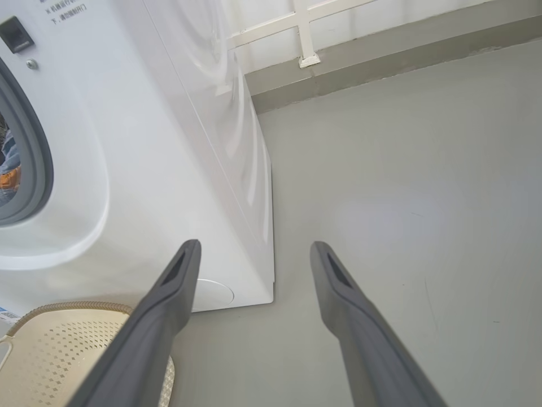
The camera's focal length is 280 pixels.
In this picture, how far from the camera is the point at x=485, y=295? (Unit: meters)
0.397 meters
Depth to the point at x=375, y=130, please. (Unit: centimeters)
75.0 centimeters
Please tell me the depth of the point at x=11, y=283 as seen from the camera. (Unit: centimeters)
40.4 centimeters
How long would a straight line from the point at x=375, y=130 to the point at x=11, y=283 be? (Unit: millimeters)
841 millimeters
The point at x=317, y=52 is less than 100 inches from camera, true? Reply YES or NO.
YES
